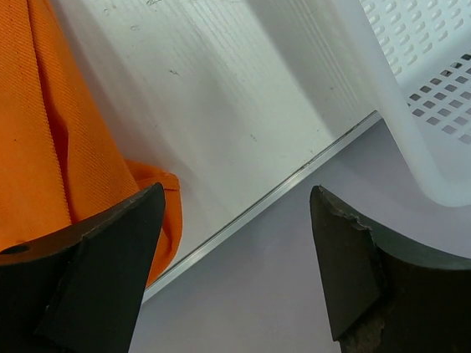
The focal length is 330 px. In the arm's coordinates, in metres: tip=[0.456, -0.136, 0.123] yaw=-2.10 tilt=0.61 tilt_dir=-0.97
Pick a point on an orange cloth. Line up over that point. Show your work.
Orange cloth: at (55, 169)
Going straight down, the gripper lands at: (201, 132)
Gap right in the image ≈ -0.083 m
Gap up in the image ≈ 0.004 m
Image right, in the arm's axes = (cos(yaw), sin(yaw)) = (cos(-2.10), sin(-2.10)) = (-0.505, -0.863)
Image up, in the arm's axes = (-sin(yaw), cos(yaw)) = (0.863, -0.505)
Move = gap right × image right + gap up × image up = -0.083 × (-0.505, -0.863) + 0.004 × (0.863, -0.505) = (0.045, 0.070) m
Target = tip + move = (0.456, -0.136) + (0.045, 0.070) = (0.501, -0.066) m
Distance to move = √(0.045² + 0.070²) = 0.083 m
Lined up to begin with (within 0.02 m)? 0.083 ≥ 0.02, so no
